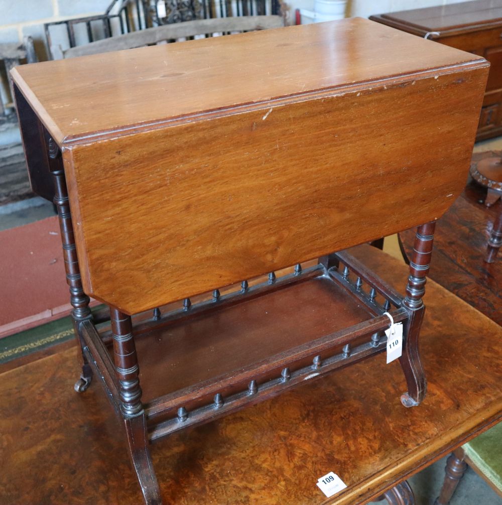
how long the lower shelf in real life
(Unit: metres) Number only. 0.54
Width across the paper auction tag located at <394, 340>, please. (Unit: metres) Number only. 0.03
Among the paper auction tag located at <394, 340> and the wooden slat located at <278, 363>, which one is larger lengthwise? wooden slat
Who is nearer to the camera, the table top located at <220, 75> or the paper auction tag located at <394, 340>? table top
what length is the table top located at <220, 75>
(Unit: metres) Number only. 0.67
